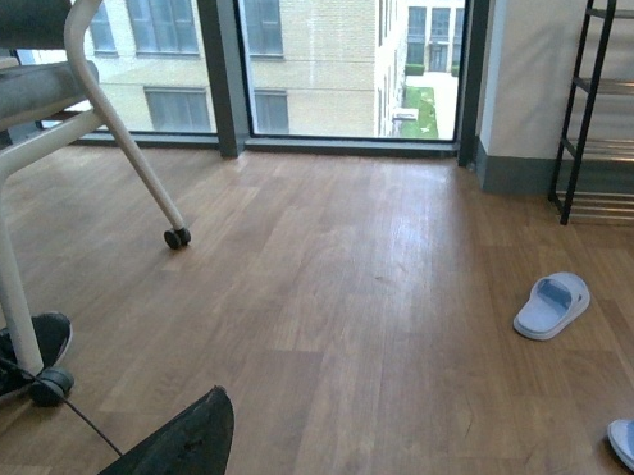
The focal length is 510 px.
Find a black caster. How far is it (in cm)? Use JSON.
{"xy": [53, 384], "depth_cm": 75.3}
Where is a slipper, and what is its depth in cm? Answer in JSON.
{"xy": [560, 297], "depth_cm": 99.5}
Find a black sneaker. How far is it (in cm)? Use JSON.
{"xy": [1, 378], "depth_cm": 74.2}
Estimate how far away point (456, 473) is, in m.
0.675
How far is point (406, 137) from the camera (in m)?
2.071
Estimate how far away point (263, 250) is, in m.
1.213
